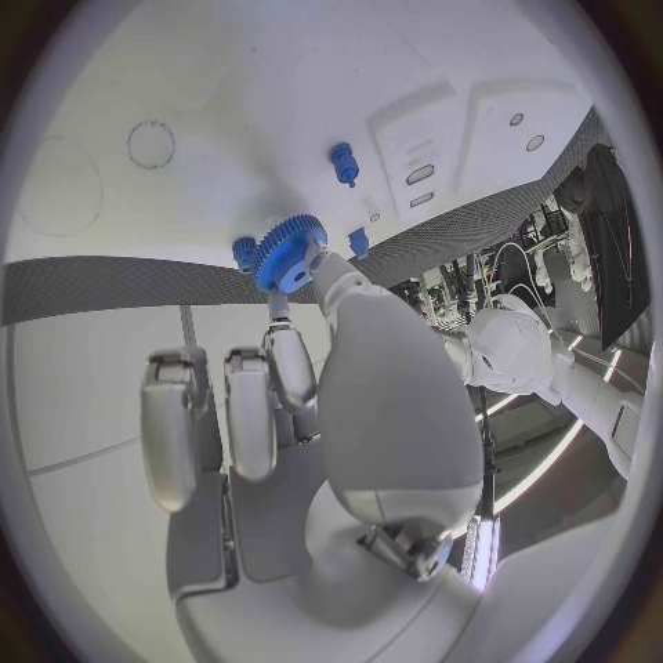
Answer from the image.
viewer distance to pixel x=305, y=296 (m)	0.40
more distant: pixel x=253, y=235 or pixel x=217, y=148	pixel x=253, y=235
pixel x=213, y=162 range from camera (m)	0.07
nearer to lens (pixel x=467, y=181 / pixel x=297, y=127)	pixel x=297, y=127
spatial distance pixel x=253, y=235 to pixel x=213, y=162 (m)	0.08
